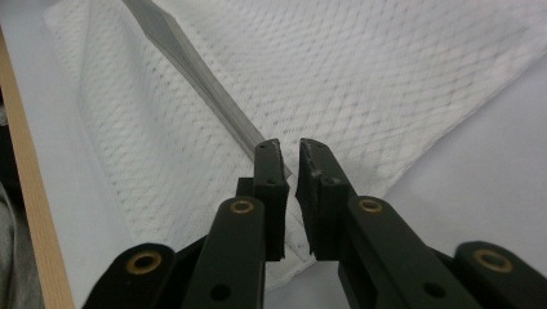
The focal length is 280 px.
> quick q: the surface at [466, 86] farther from cam than the surface at [266, 178]?
A. No B. Yes
B
> quick q: the surface at [330, 39] farther from cam than the surface at [214, 252]?
A. No B. Yes
B
> quick q: the surface at [248, 35] farther from cam than the surface at [209, 133]?
A. No B. Yes
B
> What's the distance from my viewpoint to the surface at [265, 104]?
A. 143 mm B. 97 mm C. 45 mm D. 66 mm
A
> The surface at [209, 133] is how far from the surface at [266, 178]?
A. 531 mm B. 132 mm C. 66 mm D. 264 mm
C
